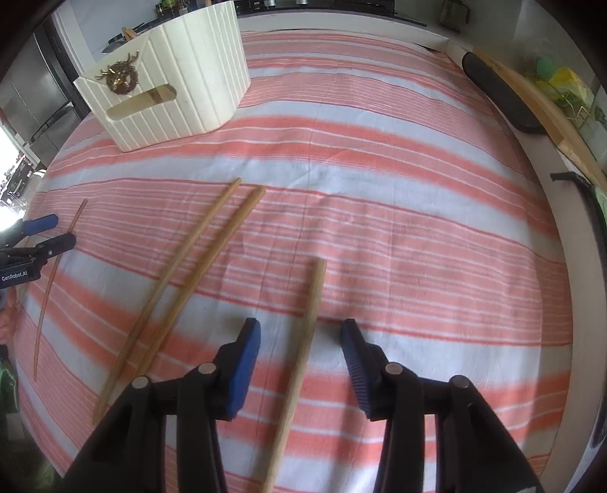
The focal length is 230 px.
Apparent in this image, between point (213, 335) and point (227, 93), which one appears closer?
point (213, 335)

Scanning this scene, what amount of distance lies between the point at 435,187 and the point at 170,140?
0.822 ft

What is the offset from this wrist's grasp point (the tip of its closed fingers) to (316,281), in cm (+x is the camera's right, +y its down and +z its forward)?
(0.8, -2.5, 0.1)

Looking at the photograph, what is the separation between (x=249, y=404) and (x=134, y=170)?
0.234 m

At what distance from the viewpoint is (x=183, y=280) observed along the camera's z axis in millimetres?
137

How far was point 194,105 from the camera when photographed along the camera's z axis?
6.14 inches

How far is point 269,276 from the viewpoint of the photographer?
0.134 m

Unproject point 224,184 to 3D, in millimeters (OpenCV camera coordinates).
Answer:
(-56, -58, 161)

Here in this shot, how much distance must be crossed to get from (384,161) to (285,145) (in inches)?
3.10

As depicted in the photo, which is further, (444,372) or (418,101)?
(418,101)

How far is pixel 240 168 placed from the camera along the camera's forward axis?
0.543 ft

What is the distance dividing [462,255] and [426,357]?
0.073m

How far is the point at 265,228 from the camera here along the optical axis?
146 millimetres

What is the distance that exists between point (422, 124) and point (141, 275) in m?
0.278

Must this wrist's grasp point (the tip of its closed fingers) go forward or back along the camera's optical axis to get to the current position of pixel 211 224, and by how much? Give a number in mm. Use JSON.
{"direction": "forward", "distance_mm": 20}

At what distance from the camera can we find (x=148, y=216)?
157 millimetres

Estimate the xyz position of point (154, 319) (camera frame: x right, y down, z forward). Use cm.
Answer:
(-9.5, 3.7, 12.8)

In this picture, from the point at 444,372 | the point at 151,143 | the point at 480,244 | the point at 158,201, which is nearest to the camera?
the point at 444,372

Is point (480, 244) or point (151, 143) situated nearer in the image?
point (480, 244)

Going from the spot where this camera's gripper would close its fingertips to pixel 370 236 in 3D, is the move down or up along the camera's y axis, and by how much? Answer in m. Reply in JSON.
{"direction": "up", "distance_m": 0.052}

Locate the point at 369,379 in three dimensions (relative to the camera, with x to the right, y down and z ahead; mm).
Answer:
(25, 42, 73)

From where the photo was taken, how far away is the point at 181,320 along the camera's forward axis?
5.02 inches

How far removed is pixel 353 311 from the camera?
0.124 metres

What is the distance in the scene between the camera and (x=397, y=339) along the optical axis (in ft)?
0.378

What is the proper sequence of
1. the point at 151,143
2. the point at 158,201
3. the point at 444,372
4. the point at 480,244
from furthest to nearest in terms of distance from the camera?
the point at 151,143
the point at 158,201
the point at 480,244
the point at 444,372

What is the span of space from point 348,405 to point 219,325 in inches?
3.33

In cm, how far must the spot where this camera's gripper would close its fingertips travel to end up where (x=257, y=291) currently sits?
3.2
